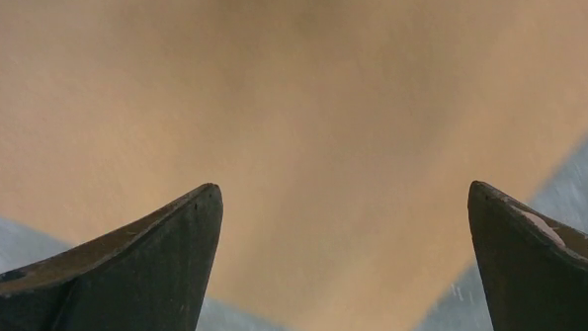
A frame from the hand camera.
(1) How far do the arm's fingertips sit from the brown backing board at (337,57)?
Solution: 8.5cm
